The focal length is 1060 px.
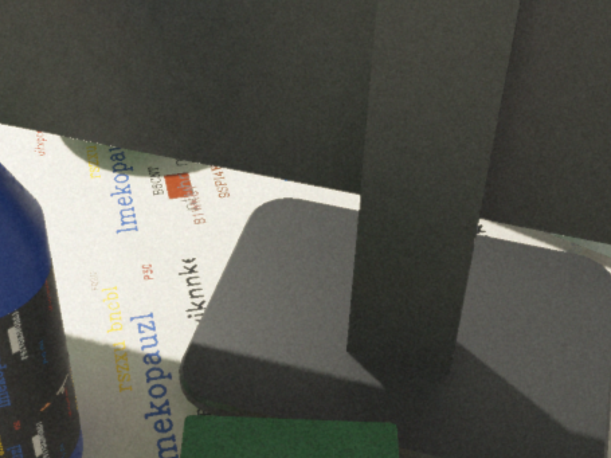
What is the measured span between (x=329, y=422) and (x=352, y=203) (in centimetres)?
19.9

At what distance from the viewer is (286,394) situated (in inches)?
21.35

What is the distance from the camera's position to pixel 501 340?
1.887 feet

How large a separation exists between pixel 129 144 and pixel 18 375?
5.96 inches

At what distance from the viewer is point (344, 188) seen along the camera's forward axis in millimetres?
527

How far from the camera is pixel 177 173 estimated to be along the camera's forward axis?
2.251 ft

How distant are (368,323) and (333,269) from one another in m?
0.072

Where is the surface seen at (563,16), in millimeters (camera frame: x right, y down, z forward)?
(105, -87, 436)

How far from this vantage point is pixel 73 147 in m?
0.703

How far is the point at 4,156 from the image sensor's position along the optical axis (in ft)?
2.276

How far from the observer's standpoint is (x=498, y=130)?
0.481 m

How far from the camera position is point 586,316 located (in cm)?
59.1

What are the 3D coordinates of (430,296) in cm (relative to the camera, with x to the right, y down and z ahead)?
(6.1, 3.3, 52.2)

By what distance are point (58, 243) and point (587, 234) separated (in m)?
0.310
